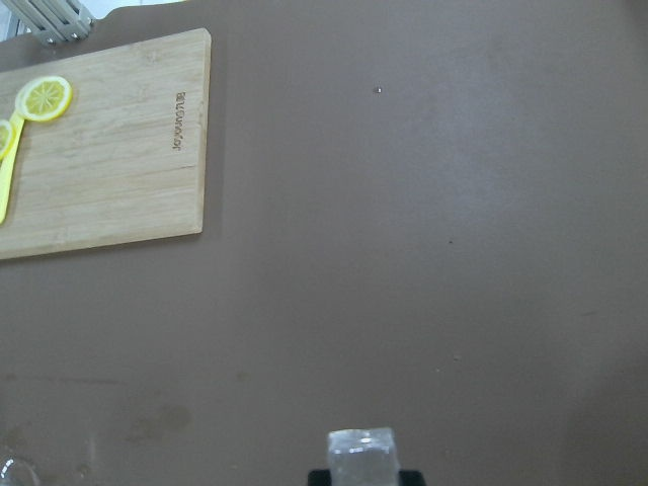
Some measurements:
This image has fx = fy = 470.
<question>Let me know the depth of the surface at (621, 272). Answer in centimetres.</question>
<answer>35.6</answer>
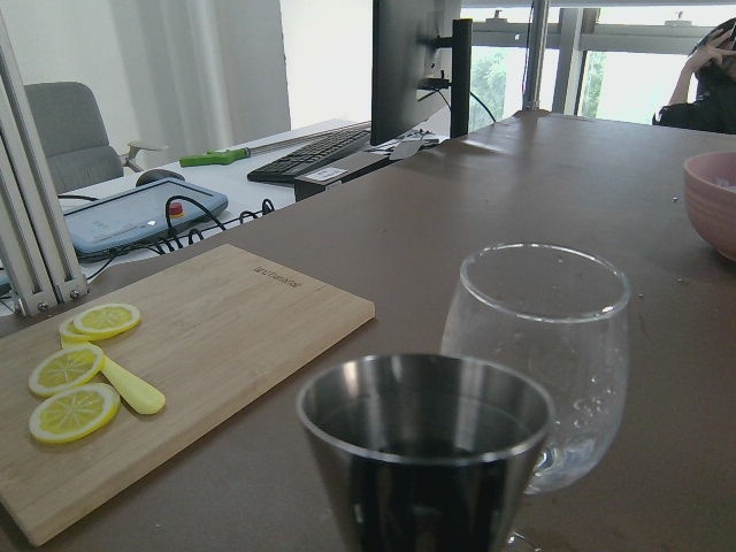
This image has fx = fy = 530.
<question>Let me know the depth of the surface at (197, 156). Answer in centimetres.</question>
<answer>139.8</answer>
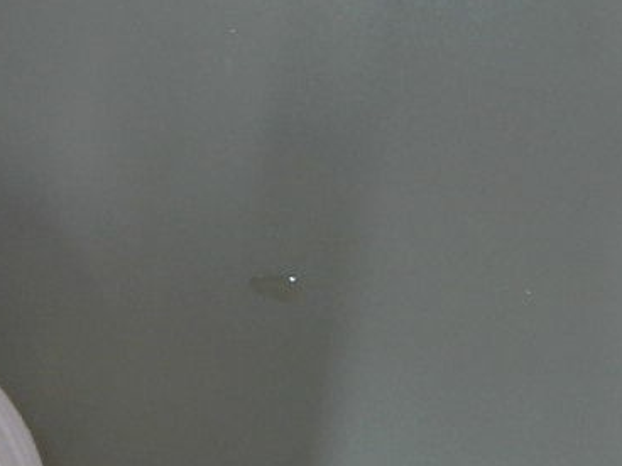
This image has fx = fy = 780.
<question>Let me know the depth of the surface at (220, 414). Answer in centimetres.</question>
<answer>34.8</answer>
